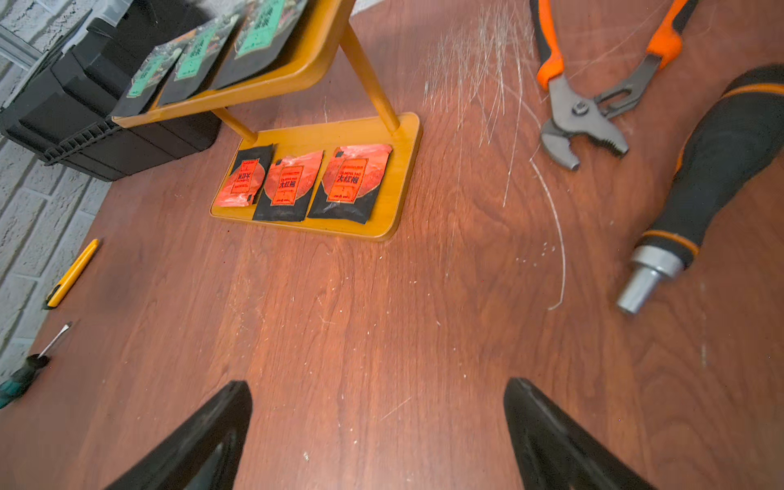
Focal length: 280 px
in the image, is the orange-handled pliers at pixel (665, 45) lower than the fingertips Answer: no
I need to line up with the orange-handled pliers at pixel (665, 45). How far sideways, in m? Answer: 0.202 m to the right
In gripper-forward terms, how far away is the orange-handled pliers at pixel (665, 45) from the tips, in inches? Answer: 6.7 in
